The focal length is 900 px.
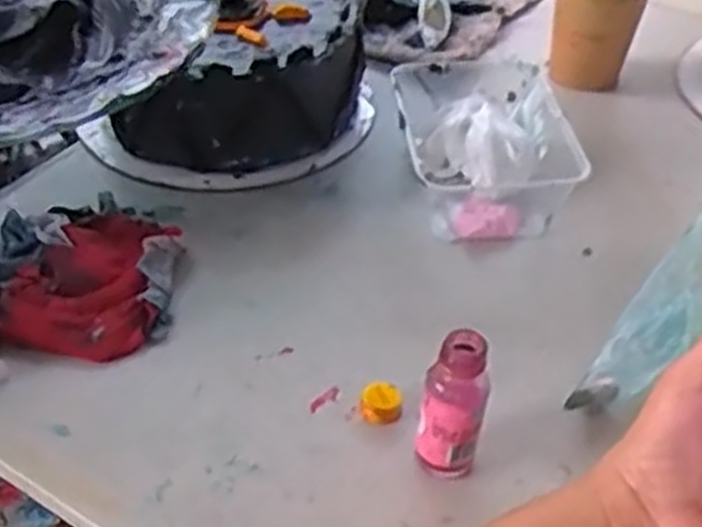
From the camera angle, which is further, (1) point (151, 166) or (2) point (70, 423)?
(1) point (151, 166)

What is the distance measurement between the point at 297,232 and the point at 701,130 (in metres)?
0.339

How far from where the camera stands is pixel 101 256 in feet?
1.903

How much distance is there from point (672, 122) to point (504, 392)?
13.77 inches

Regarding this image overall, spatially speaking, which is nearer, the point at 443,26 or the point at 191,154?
the point at 191,154

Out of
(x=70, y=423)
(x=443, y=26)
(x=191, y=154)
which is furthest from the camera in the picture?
(x=443, y=26)

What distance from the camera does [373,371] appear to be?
53.0cm

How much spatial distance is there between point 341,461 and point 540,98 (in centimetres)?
33.7

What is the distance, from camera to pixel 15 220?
608 mm

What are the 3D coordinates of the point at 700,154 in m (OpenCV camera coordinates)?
(0.261, -0.080, 0.728)

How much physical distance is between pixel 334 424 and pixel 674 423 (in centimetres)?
19.5

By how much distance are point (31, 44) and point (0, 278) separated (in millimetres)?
231

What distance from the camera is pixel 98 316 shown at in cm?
54.2

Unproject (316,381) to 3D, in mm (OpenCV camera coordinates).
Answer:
(-20, 69, 523)

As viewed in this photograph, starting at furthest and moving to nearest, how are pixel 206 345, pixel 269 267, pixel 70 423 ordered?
pixel 269 267
pixel 206 345
pixel 70 423

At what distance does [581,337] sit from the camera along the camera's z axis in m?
0.561

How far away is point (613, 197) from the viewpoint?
0.682 meters

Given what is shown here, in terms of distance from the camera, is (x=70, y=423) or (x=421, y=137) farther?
(x=421, y=137)

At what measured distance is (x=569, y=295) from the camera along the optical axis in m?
0.595

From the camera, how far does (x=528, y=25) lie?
0.888m

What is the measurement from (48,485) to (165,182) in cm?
27.5

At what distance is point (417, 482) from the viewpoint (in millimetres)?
466

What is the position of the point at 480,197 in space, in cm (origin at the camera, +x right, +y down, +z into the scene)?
(8.9, -4.5, 64.8)
